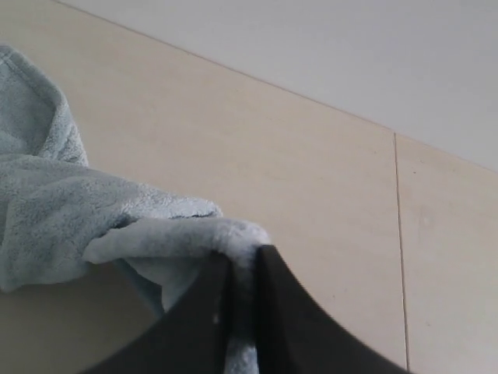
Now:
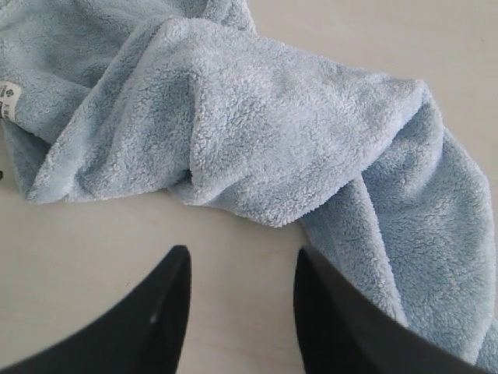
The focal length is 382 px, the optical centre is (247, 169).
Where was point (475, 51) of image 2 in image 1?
[243, 176]
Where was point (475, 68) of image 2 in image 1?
[243, 188]
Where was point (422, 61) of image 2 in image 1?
[210, 183]
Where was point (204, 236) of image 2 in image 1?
[32, 330]
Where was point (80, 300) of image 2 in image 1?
out of view
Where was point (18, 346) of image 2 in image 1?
out of view
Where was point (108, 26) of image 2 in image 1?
out of view
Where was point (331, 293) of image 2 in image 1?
on the gripper
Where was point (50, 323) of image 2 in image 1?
out of view
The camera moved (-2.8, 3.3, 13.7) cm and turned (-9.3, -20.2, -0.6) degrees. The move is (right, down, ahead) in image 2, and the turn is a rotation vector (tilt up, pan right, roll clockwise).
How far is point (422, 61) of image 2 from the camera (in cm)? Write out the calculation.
Match in image 1: (210, 183)
Lens distortion: small
Corrected for the turn = (210, 183) rotated by (9.3, 20.2, 0.6) degrees = (348, 120)
Parallax in x = 348 - 422 = -74 px
Pixels from centre = 348 - 247 = 101 px
Depth = (focal length × move right - pixels from centre × move ahead) / parallax = (382 × (-2.8) - 101 × 13.7) / (-74) = (-1069.6 - 1383.7) / (-74) = -2453.3 / (-74) = 33.2 cm
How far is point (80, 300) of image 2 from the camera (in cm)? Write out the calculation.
Match in image 1: out of view, so can't triangulate
Depth ≈ 27.1 cm
